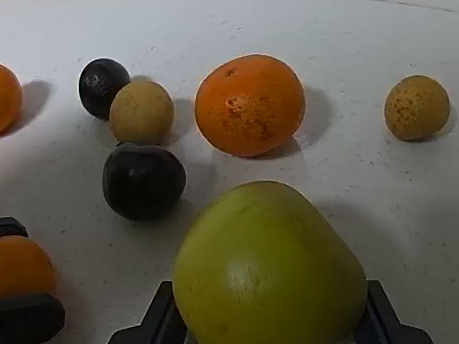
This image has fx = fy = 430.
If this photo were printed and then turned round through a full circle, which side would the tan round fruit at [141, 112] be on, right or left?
left
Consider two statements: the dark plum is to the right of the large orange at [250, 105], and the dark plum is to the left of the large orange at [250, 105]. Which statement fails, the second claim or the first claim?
the first claim
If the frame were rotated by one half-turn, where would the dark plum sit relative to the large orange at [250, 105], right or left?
right
